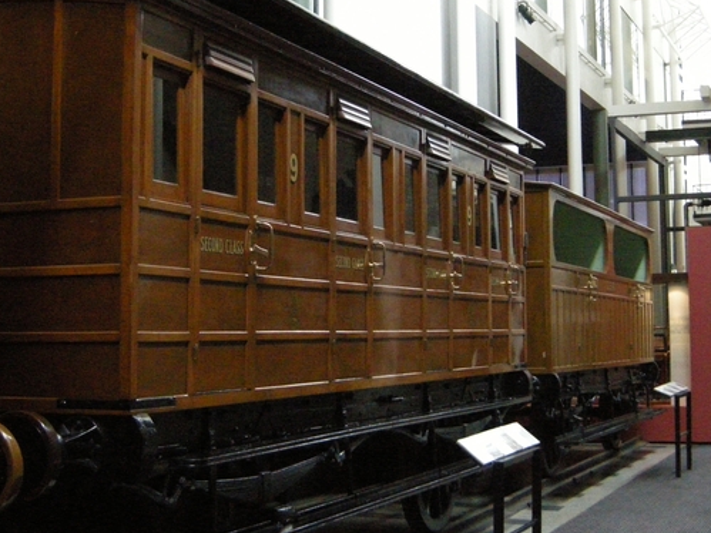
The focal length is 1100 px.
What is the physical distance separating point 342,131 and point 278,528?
2.66m

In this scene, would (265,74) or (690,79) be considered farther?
(690,79)

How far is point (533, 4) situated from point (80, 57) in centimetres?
1607

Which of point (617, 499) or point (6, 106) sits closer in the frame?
point (6, 106)

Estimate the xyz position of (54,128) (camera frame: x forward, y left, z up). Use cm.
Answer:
(547, 148, 68)

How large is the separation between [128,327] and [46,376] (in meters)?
0.54

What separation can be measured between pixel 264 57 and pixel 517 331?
16.1ft

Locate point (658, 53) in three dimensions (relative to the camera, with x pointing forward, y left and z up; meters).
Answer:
(33.28, -9.32, 6.54)

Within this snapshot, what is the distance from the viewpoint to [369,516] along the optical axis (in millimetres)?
10196

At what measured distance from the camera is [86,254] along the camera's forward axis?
5.34 m

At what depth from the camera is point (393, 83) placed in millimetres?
8105

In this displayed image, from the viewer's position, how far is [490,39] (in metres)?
17.3

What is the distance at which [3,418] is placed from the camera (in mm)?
5110

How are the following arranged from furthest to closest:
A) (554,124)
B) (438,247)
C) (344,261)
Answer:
(554,124) → (438,247) → (344,261)

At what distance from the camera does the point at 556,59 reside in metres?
21.9

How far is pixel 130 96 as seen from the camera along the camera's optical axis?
533cm

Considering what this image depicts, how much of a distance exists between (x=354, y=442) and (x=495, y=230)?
134 inches

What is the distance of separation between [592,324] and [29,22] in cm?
935

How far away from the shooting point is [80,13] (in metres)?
5.46

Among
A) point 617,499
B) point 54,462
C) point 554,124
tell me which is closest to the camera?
point 54,462

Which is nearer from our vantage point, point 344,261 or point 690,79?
point 344,261

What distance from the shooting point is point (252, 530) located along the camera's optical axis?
588 cm

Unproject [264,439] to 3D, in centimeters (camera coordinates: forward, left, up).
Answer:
(629, 52, -98)
